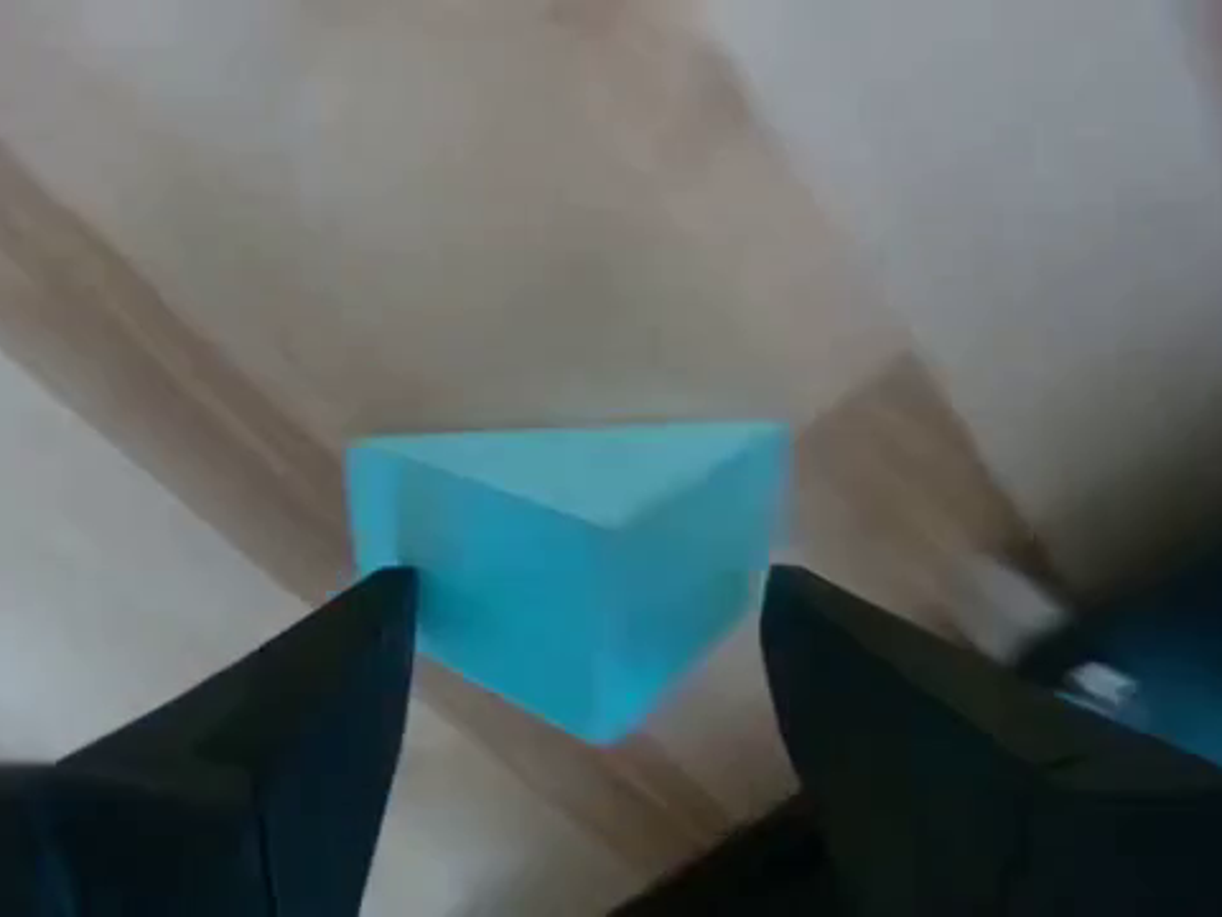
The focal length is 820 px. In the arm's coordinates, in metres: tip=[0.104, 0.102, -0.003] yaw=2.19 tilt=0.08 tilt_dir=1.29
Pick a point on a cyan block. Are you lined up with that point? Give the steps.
Cyan block: at (586, 536)
Going straight down, the gripper lands at: (593, 603)
Offset right in the picture ≈ -0.003 m
Offset up in the picture ≈ 0.013 m
Picture right, in the arm's axes = (cos(yaw), sin(yaw)) = (cos(2.19), sin(2.19)) = (-0.580, 0.814)
Picture up, in the arm's axes = (-sin(yaw), cos(yaw)) = (-0.814, -0.580)
Move = offset right × picture right + offset up × picture up = -0.003 × (-0.580, 0.814) + 0.013 × (-0.814, -0.580) = (-0.009, -0.010) m
Goal = tip + move = (0.104, 0.102) + (-0.009, -0.010) = (0.095, 0.092) m
Length of the move = √((-0.009)² + (-0.010)²) = 0.013 m
Lined up (within 0.02 m)? 0.013 < 0.02, so yes
